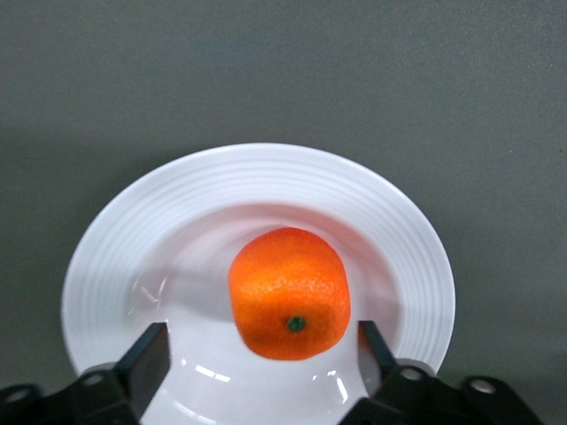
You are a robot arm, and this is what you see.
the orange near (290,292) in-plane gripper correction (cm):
right by 1.2; up by 2.8
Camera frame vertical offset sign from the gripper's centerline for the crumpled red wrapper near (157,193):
Not in frame
